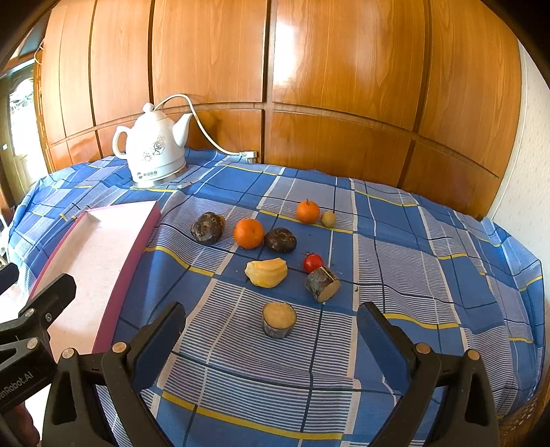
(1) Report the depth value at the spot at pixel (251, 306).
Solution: about 0.226 m
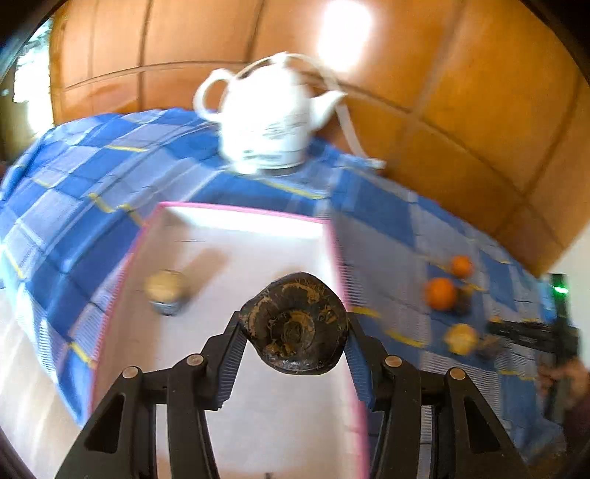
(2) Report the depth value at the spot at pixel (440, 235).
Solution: about 0.368 m
